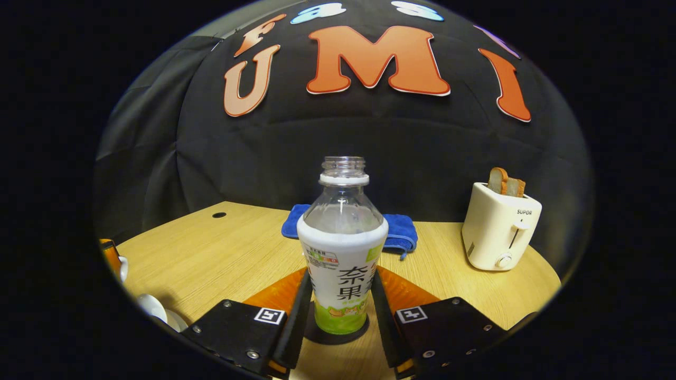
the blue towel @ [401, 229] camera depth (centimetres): 34.5
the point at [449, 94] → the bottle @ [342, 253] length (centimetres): 42.6
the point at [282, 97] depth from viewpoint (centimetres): 37.0
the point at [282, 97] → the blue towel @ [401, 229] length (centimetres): 48.2
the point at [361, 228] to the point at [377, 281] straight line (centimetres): 5.9
